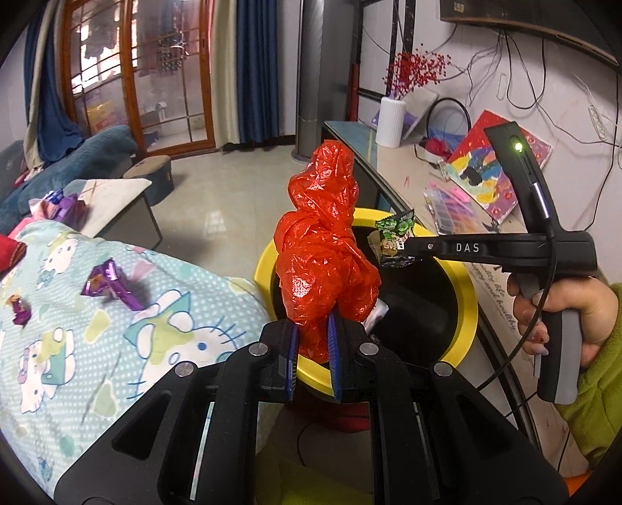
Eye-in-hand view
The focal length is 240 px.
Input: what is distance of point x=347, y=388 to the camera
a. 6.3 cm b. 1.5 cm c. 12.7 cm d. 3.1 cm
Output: a.
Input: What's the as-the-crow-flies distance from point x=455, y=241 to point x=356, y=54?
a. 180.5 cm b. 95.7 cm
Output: a.
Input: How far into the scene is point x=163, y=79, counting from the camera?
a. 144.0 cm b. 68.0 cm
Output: a.
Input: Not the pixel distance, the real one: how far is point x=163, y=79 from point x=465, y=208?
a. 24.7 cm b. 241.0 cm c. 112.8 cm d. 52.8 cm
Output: b.
